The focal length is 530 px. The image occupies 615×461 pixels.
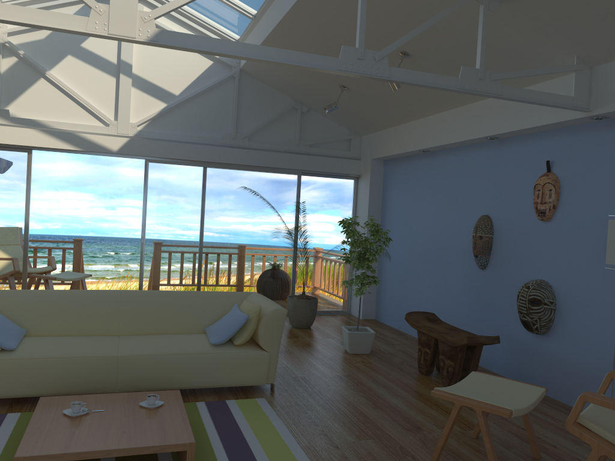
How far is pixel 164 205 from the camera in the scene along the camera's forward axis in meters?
6.76

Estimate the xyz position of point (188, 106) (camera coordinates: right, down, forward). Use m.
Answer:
(-1.52, -1.59, 6.83)

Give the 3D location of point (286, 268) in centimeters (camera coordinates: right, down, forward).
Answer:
(-29, 52, 732)

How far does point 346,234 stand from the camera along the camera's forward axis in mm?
5333

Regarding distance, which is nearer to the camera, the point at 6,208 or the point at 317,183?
the point at 6,208

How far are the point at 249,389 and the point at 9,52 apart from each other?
16.1ft

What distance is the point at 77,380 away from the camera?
140 inches

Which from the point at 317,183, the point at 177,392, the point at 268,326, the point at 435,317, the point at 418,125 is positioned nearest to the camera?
the point at 177,392

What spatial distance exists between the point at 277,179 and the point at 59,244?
7442mm

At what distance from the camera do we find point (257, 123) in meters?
7.14

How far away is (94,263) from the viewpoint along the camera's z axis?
12659 mm

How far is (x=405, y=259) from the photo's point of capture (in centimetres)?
666

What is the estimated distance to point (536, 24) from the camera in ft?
12.0

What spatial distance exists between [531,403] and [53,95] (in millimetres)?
6005

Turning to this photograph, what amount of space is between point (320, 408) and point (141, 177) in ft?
34.0

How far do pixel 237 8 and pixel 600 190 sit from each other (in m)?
4.19

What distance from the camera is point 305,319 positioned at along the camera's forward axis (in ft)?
21.0

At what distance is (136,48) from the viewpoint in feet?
21.7

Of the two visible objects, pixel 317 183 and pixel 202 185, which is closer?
pixel 202 185

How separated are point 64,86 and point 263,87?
2440 millimetres

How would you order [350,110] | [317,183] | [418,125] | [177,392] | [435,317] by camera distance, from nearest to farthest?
[177,392] < [435,317] < [418,125] < [350,110] < [317,183]

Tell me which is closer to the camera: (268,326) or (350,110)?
(268,326)

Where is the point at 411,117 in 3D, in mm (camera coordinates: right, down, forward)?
(1203, -1307, 6147)
